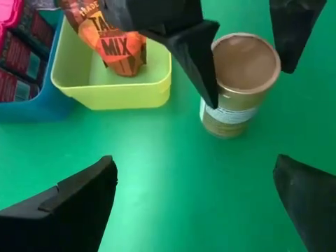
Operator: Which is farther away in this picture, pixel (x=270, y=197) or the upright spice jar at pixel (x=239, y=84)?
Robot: pixel (x=270, y=197)
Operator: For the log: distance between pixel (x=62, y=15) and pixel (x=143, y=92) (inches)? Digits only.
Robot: 5.4
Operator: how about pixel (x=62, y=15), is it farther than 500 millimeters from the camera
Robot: No
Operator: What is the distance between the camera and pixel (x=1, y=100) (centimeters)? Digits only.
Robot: 24.3
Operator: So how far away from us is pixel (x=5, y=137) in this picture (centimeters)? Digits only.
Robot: 29.7
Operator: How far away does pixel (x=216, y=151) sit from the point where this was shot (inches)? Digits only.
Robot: 10.6
